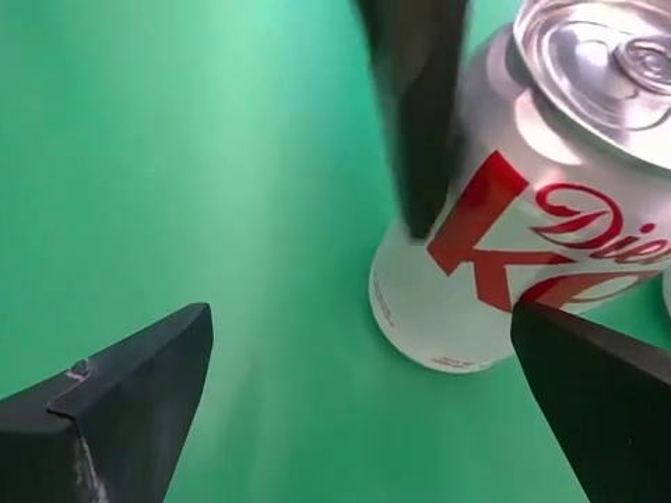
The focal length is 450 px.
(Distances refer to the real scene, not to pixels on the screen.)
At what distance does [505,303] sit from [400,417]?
0.265ft

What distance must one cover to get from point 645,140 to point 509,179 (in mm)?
23

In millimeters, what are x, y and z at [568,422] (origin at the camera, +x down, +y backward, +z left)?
(33, -88, -45)

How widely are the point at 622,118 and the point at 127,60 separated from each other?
9.50 inches

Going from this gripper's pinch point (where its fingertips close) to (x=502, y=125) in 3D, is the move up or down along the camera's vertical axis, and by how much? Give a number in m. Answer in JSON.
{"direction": "up", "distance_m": 0.042}

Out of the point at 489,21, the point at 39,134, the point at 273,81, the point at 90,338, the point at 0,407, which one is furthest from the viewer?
the point at 489,21

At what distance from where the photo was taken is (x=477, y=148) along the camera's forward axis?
0.287ft

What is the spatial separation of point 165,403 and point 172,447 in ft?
0.034

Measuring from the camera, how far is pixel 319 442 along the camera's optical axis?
16.6 cm

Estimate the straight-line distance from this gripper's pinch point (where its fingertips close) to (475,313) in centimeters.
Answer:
2.9

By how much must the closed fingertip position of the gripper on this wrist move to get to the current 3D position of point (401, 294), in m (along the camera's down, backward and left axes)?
(-0.005, -0.029, -0.010)

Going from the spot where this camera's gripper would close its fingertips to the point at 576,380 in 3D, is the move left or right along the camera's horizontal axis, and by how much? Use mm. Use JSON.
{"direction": "right", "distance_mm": 35}

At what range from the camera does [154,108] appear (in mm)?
228

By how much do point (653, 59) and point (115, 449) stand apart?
0.381ft

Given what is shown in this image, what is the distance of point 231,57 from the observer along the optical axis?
0.818 feet

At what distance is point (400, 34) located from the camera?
3.01 inches

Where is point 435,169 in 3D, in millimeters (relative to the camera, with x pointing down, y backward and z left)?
(-17, -93, -20)

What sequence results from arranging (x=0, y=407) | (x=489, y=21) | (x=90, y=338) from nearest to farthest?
(x=0, y=407) → (x=90, y=338) → (x=489, y=21)

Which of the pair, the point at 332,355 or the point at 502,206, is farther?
the point at 332,355

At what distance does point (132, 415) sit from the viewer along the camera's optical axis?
71 millimetres

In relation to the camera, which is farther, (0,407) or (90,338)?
(90,338)

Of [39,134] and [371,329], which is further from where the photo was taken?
[39,134]

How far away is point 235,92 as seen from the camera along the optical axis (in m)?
0.238

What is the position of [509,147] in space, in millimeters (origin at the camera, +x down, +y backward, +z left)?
(-19, -83, -32)

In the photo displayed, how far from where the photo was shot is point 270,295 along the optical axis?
0.621 feet

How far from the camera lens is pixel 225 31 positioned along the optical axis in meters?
0.259

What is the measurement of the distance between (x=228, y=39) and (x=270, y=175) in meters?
0.097
